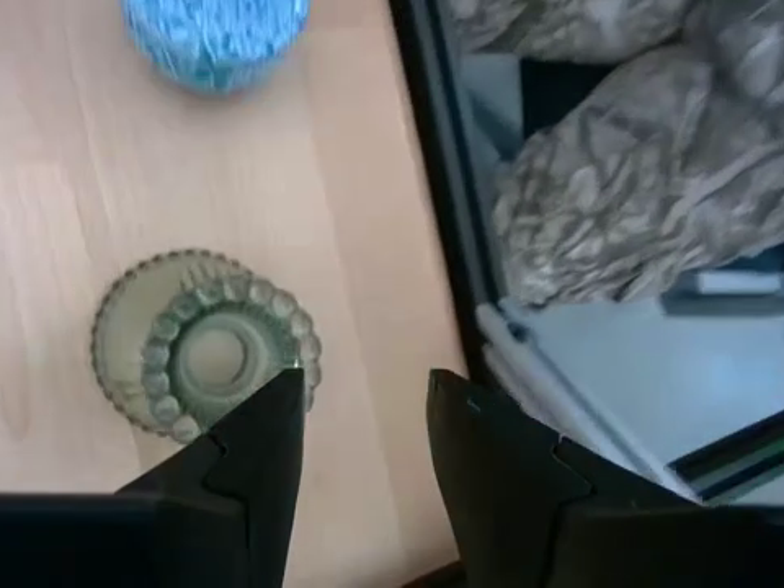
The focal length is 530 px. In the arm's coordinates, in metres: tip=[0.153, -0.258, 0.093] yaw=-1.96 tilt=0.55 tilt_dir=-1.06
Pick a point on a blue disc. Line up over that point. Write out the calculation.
Blue disc: pixel (218, 38)
Spot straight below the gripper: (246, 368)
Offset right in the image ≈ -0.020 m
Offset up in the image ≈ 0.109 m
Image right, in the arm's axes = (cos(yaw), sin(yaw)) = (cos(-1.96), sin(-1.96)) = (-0.379, -0.925)
Image up, in the arm's axes = (-sin(yaw), cos(yaw)) = (0.925, -0.379)
Move = offset right · image right + offset up · image up = -0.020 · (-0.379, -0.925) + 0.109 · (0.925, -0.379) = (0.108, -0.023) m
New position = tip + move = (0.153, -0.258) + (0.108, -0.023) = (0.261, -0.281) m
Distance to move = √(0.108² + (-0.023)²) = 0.110 m
Already lined up (within 0.02 m)? 0.110 ≥ 0.02, so no
